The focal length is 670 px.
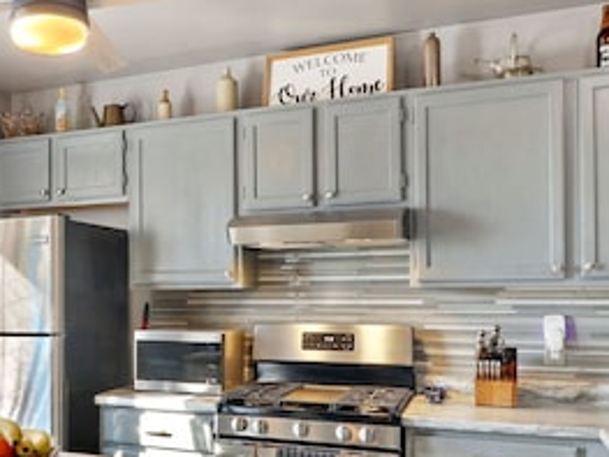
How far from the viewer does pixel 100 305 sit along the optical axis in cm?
309

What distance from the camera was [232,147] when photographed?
3107 mm

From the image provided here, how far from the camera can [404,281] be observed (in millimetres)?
3123

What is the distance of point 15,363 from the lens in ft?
9.19

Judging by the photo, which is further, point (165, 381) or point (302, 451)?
point (165, 381)

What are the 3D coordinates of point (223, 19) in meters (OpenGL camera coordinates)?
(-0.36, 0.86, -2.98)

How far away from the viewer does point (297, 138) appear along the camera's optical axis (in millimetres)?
3030

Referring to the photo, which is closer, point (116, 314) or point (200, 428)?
point (200, 428)

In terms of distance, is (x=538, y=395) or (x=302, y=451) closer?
(x=302, y=451)

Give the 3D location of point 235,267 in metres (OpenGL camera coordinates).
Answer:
(-0.33, -0.19, -3.05)

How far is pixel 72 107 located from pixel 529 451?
9.14 feet

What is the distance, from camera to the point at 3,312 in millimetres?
2854

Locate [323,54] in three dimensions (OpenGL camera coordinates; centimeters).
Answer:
(6, 76, -322)

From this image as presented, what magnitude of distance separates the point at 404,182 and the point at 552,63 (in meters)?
0.80

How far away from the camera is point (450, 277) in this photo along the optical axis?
2819 millimetres

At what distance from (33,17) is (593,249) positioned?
210cm

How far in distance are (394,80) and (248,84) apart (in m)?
0.73

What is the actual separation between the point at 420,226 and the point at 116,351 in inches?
61.2

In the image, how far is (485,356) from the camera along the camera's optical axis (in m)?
2.78

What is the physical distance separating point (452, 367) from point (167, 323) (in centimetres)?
141

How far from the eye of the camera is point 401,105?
2939mm
